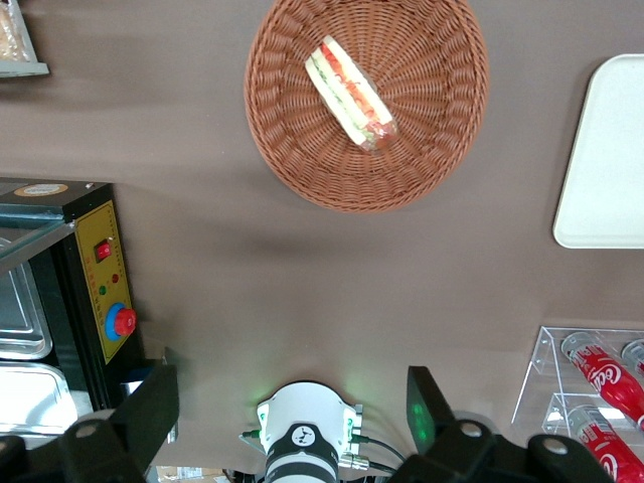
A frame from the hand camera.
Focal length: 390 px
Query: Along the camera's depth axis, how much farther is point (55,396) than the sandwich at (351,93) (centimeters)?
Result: Approx. 13.4 centimetres
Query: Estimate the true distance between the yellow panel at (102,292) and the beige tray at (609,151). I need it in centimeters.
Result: Approx. 74.6 centimetres
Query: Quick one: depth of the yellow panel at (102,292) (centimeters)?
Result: Approx. 56.1 centimetres
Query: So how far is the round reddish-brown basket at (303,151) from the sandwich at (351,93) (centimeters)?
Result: Approx. 13.2 centimetres
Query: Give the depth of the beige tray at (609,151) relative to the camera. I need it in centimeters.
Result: Approx. 54.1 centimetres
